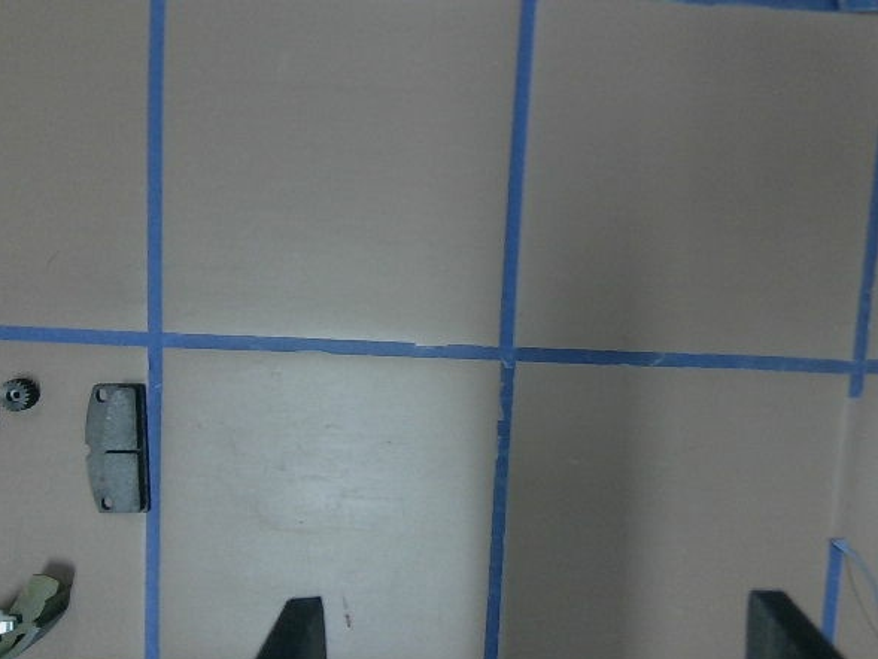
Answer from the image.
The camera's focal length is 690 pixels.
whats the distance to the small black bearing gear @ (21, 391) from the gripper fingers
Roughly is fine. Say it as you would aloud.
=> Four hundred forty-four millimetres.
